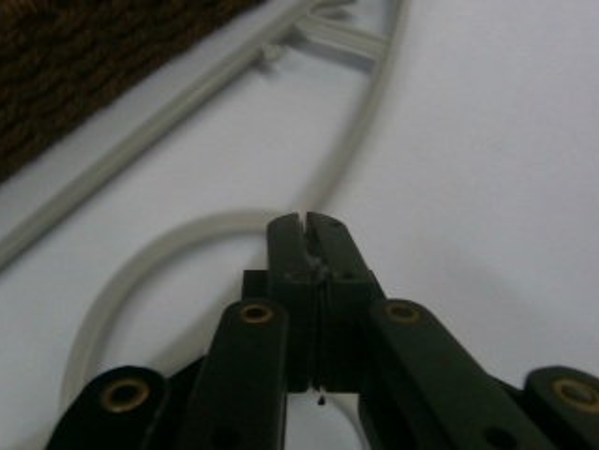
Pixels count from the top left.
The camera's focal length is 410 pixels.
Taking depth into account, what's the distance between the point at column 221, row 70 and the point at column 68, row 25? Straight line: 76 millimeters.
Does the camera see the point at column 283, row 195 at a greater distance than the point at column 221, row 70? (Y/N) N
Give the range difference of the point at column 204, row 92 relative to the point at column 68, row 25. About 48 millimeters.
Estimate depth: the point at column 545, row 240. Around 172 millimeters.
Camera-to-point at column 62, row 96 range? It's about 184 millimeters away.
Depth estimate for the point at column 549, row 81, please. The depth is 202 millimeters.
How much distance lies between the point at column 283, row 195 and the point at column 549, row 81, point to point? The distance is about 139 millimeters.
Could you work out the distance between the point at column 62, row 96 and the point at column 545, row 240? Straight line: 223 millimeters.
